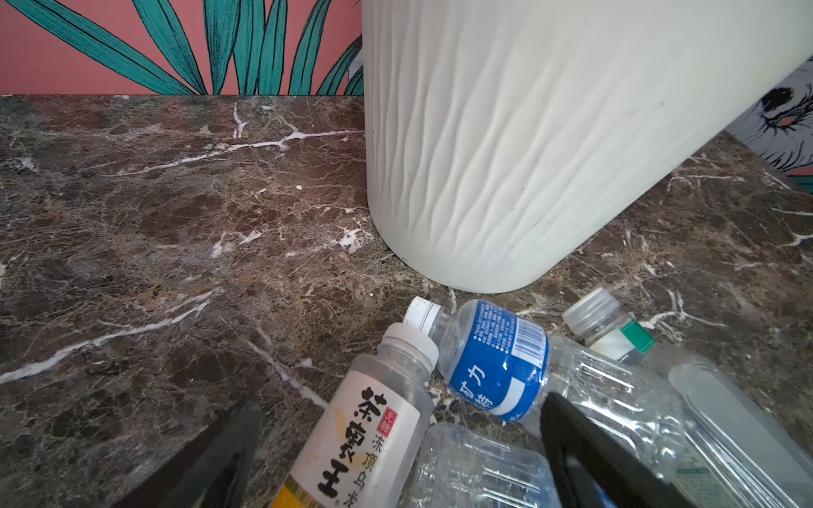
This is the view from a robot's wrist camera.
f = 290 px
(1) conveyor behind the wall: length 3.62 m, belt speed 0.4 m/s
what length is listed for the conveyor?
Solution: 3.62 m
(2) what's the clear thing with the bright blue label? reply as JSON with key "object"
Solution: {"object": "plastic bottle"}
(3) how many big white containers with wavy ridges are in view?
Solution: There is one.
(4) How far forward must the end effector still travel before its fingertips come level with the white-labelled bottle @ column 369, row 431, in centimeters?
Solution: 2.8 cm.
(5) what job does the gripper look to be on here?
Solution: picking up plastic bottles
